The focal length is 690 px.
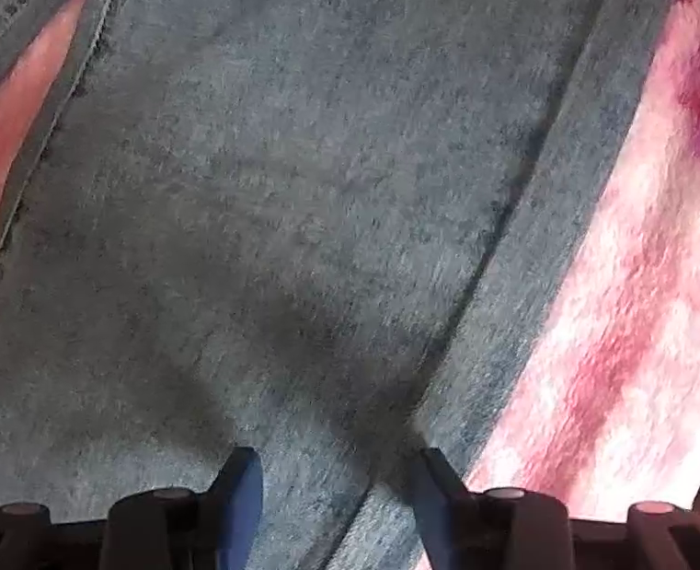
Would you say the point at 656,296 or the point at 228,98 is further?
the point at 228,98

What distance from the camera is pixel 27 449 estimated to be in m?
0.175

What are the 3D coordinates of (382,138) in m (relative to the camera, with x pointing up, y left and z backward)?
(0.037, -0.008, -0.172)

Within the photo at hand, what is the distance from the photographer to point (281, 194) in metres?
0.174

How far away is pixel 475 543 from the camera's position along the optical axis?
0.099 metres

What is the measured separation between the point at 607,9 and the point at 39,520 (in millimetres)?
175

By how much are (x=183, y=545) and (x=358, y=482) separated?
0.064 metres

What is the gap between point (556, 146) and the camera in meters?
0.160

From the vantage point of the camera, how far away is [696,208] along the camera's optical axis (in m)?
0.152

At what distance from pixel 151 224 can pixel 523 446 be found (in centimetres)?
11.3

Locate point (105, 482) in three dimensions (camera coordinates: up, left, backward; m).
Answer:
(-0.052, 0.064, -0.167)

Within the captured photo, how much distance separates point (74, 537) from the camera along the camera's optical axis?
0.091 meters

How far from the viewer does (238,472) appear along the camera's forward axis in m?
0.124

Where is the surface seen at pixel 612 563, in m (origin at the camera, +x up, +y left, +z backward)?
(-0.041, -0.039, -0.090)

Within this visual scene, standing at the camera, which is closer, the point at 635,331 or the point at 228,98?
the point at 635,331

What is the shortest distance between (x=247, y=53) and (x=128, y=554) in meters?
0.149

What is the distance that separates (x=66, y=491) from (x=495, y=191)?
0.137 metres

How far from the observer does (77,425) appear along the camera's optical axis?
0.568ft

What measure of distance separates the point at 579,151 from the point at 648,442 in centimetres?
7.1

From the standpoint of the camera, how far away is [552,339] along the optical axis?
0.499 feet
